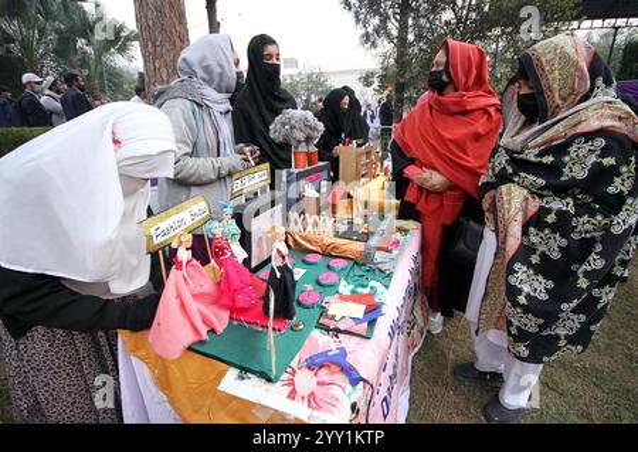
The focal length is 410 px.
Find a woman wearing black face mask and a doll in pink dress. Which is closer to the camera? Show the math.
Woman wearing black face mask: pixel (447, 162), depth ≈ 202.0 cm
Doll in pink dress: pixel (186, 305), depth ≈ 114.9 cm
Compare the depths: 114.9 < 202.0
Answer: doll in pink dress
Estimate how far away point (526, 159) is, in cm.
160.6
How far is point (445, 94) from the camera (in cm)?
206.7
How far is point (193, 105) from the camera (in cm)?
182.8
